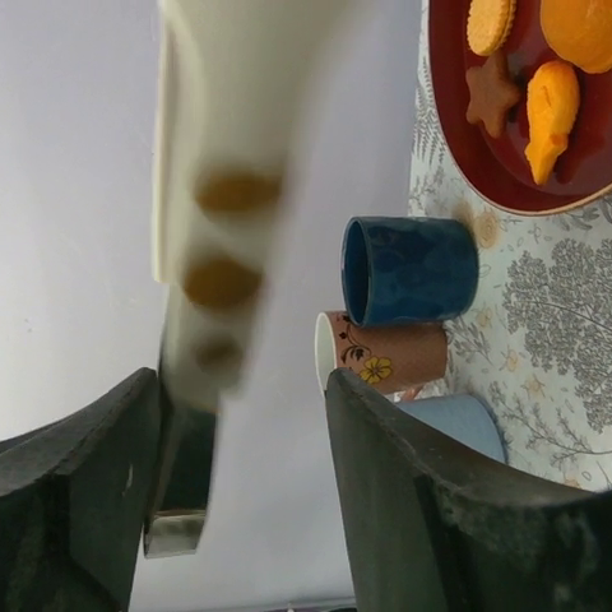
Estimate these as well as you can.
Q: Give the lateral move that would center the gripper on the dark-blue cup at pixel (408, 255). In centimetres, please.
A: Maybe 12 centimetres to the right.
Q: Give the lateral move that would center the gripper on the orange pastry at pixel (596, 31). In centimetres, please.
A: Maybe 16 centimetres to the right.
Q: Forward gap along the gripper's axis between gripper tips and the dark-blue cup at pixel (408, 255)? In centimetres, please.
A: The dark-blue cup at pixel (408, 255): 21 centimetres.
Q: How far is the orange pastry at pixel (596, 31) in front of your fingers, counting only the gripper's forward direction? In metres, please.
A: 0.18 metres from the fingertips.
